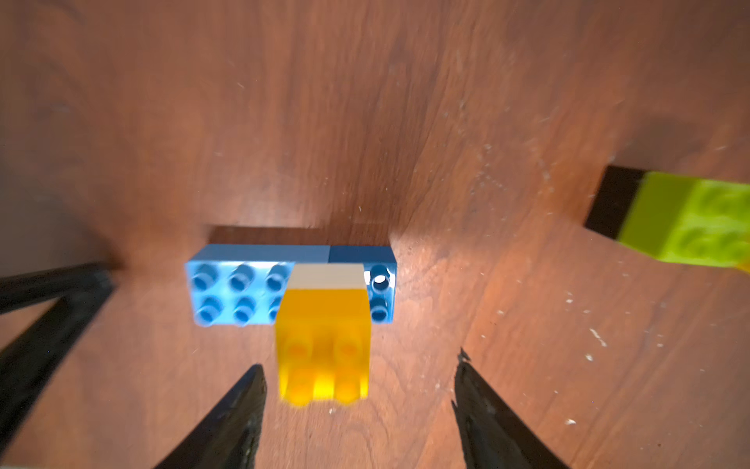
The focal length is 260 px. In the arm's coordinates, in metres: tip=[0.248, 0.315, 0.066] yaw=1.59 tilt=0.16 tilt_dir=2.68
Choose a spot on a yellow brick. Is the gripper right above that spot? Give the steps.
Yellow brick: pixel (325, 324)
Going straight down, the gripper lands at: (369, 382)
Gap right in the image ≈ -0.015 m
Gap up in the image ≈ 0.023 m
Image right, in the arm's axes = (cos(yaw), sin(yaw)) = (cos(1.59), sin(1.59)) = (-0.019, 1.000)
Image up, in the arm's axes = (-sin(yaw), cos(yaw)) = (-1.000, -0.019)
Move = gap right · image right + gap up · image up = -0.015 · (-0.019, 1.000) + 0.023 · (-1.000, -0.019) = (-0.023, -0.015) m
Target = tip + move = (0.248, 0.315) + (-0.023, -0.015) = (0.225, 0.300) m
Length of the move = √((-0.023)² + (-0.015)²) = 0.027 m
Lined up (within 0.02 m)? 0.027 ≥ 0.02, so no
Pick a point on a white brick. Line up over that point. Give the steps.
White brick: pixel (329, 276)
Going straight down, the gripper lands at: (369, 382)
Gap right in the image ≈ -0.015 m
Gap up in the image ≈ 0.027 m
Image right, in the arm's axes = (cos(yaw), sin(yaw)) = (cos(1.59), sin(1.59)) = (-0.019, 1.000)
Image up, in the arm's axes = (-sin(yaw), cos(yaw)) = (-1.000, -0.019)
Move = gap right · image right + gap up · image up = -0.015 · (-0.019, 1.000) + 0.027 · (-1.000, -0.019) = (-0.027, -0.016) m
Target = tip + move = (0.248, 0.315) + (-0.027, -0.016) = (0.221, 0.299) m
Length of the move = √((-0.027)² + (-0.016)²) = 0.031 m
Lined up before moving (within 0.02 m)? 0.031 ≥ 0.02, so no
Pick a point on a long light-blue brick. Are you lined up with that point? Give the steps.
Long light-blue brick: pixel (239, 292)
Going straight down, the gripper lands at: (369, 382)
Gap right in the image ≈ -0.057 m
Gap up in the image ≈ 0.017 m
Image right, in the arm's axes = (cos(yaw), sin(yaw)) = (cos(1.59), sin(1.59)) = (-0.019, 1.000)
Image up, in the arm's axes = (-sin(yaw), cos(yaw)) = (-1.000, -0.019)
Move = gap right · image right + gap up · image up = -0.057 · (-0.019, 1.000) + 0.017 · (-1.000, -0.019) = (-0.016, -0.057) m
Target = tip + move = (0.248, 0.315) + (-0.016, -0.057) = (0.232, 0.258) m
Length of the move = √((-0.016)² + (-0.057)²) = 0.059 m
Lined up (within 0.02 m)? 0.059 ≥ 0.02, so no
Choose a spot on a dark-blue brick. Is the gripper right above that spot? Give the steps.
Dark-blue brick: pixel (381, 294)
Going straight down, the gripper lands at: (369, 382)
Gap right in the image ≈ 0.008 m
Gap up in the image ≈ 0.013 m
Image right, in the arm's axes = (cos(yaw), sin(yaw)) = (cos(1.59), sin(1.59)) = (-0.019, 1.000)
Image up, in the arm's axes = (-sin(yaw), cos(yaw)) = (-1.000, -0.019)
Move = gap right · image right + gap up · image up = 0.008 · (-0.019, 1.000) + 0.013 · (-1.000, -0.019) = (-0.013, 0.008) m
Target = tip + move = (0.248, 0.315) + (-0.013, 0.008) = (0.235, 0.323) m
Length of the move = √((-0.013)² + 0.008²) = 0.015 m
Lined up (within 0.02 m)? 0.015 < 0.02, so yes
